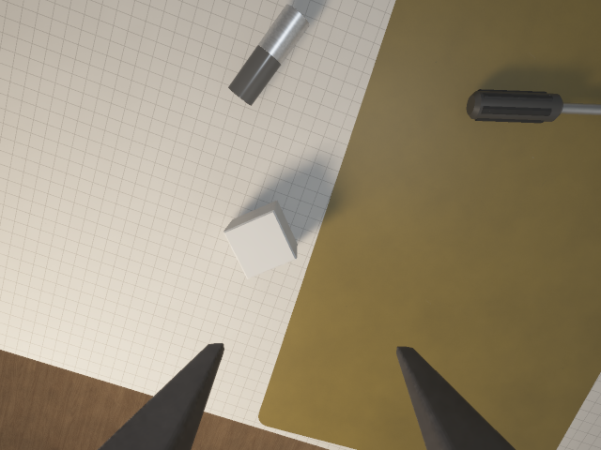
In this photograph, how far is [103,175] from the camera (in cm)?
30.8

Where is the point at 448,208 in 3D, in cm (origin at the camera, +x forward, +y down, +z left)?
(31.4, -1.3, -12.1)

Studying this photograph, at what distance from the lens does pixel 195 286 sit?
33.1 centimetres

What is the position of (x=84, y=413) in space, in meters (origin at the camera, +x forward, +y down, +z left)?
(1.247, 0.614, 0.700)

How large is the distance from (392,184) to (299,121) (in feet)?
0.295

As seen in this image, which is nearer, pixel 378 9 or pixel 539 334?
pixel 378 9

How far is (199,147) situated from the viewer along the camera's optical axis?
11.91 inches

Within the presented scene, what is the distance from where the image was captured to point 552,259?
32.4 cm

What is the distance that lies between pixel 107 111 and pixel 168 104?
0.048 m

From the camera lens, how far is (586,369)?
35.0 centimetres

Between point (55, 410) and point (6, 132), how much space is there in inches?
50.72

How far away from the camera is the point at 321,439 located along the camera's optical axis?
36.9cm

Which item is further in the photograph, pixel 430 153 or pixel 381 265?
pixel 381 265

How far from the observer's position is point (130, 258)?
12.81 inches

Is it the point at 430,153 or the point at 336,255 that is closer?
the point at 430,153

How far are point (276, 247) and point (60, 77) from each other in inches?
8.20

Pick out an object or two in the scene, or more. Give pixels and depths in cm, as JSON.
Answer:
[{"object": "battery", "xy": [269, 54], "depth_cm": 26.6}, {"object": "screwdriver", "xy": [523, 106], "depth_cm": 27.4}]

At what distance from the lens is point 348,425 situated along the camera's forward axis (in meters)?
0.365
